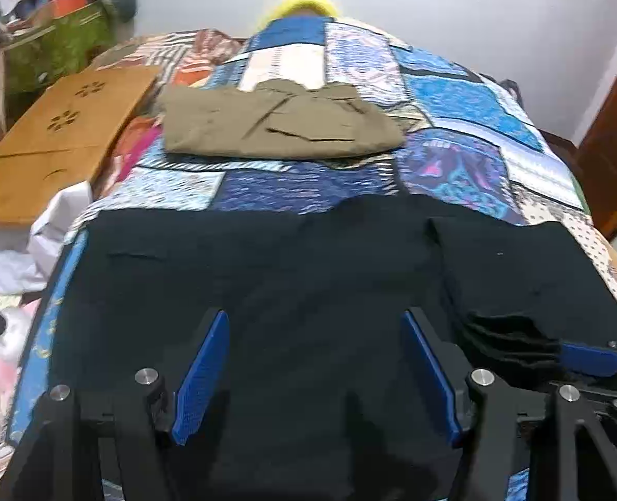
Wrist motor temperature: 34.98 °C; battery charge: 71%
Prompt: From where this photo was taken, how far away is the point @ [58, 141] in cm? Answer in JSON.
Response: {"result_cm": 43.2}

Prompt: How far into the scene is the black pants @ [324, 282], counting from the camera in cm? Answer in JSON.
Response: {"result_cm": 22.5}

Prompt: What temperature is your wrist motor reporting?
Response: 34.98 °C

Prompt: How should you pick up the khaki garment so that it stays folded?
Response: Grip all of its layers together and lift it slowly, keeping it level.

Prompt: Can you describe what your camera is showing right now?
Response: I see two dark gripper arms with blue pads over a bed with a patchwork cover, with a large piece of black clothing spread out in front and a folded khaki garment behind it.

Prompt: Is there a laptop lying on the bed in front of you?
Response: No, I don't see a laptop on the bed.

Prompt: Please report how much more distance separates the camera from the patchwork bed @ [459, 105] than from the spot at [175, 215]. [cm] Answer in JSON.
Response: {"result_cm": 29.8}

